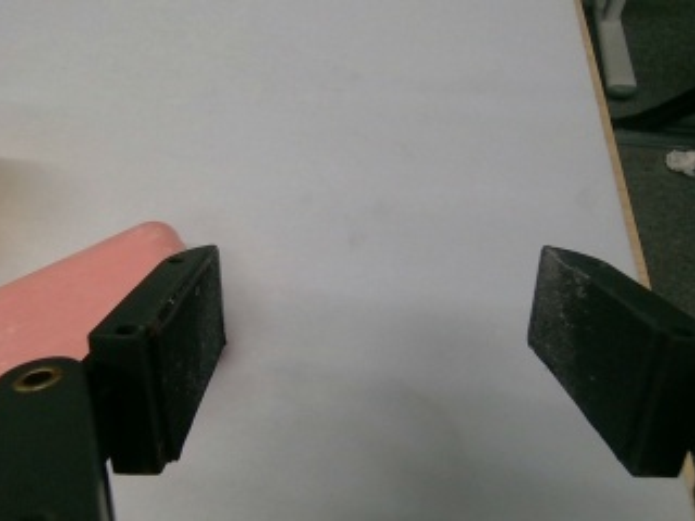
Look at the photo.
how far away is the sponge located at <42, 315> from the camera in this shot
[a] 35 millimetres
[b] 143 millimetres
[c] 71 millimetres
[b]
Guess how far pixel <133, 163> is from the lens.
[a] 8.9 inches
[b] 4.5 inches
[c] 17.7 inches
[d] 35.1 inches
[a]
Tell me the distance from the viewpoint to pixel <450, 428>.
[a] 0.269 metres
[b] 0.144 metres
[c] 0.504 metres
[b]
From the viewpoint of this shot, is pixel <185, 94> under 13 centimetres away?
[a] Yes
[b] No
[b]
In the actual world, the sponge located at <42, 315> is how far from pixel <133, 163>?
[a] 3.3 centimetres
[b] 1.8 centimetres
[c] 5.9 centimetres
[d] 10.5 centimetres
[d]
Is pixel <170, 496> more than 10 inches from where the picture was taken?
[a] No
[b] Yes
[a]
